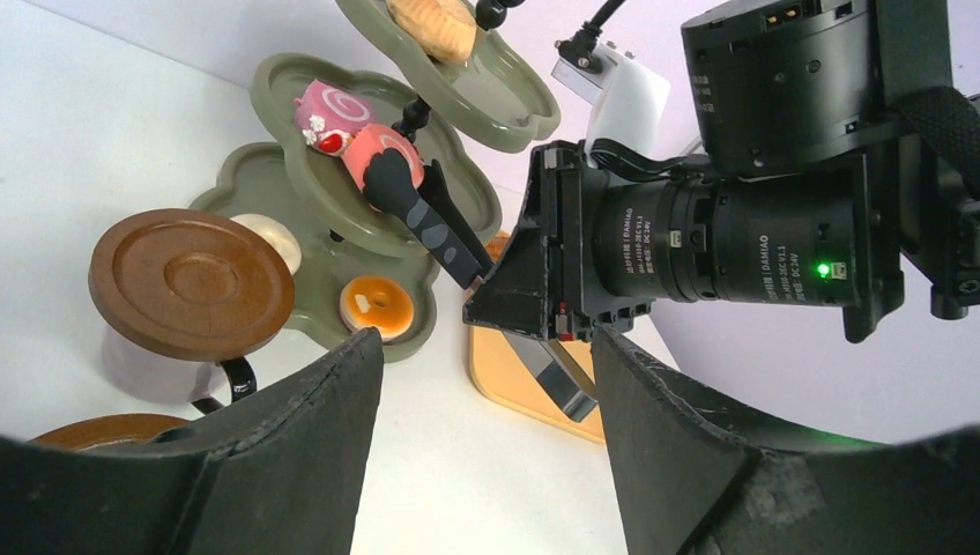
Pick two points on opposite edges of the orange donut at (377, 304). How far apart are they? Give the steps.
Actual size ≈ 7.0 cm
Opposite edges: (341, 295), (412, 319)
Size in the image = √((412 − 341)² + (319 − 295)²) = 75 px
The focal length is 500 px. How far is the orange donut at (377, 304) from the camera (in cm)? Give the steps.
Distance from the camera = focal length × actual size / size in the image = 500 × 7.0 / 75 = 46.7 cm
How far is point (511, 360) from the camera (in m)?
0.58
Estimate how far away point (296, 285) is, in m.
0.45
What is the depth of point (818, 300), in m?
0.18
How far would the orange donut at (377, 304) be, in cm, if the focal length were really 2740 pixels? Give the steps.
Distance from the camera = focal length × actual size / size in the image = 2740 × 7.0 / 75 = 255.7 cm
